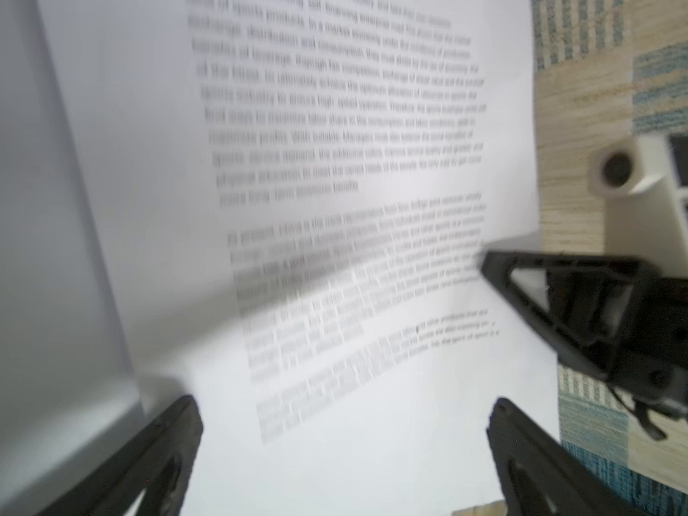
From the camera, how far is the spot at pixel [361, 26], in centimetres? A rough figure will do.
13 centimetres

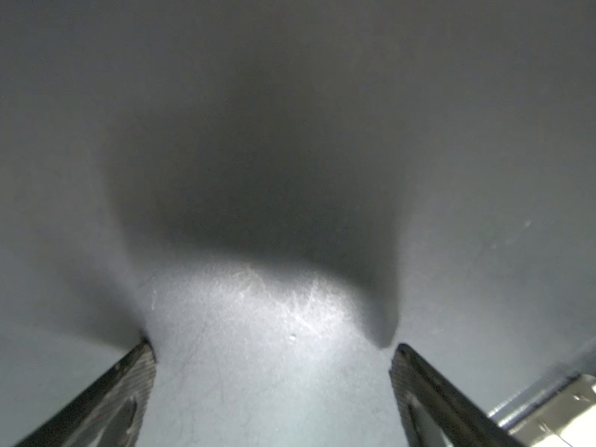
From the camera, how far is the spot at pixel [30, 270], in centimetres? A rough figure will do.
7 centimetres

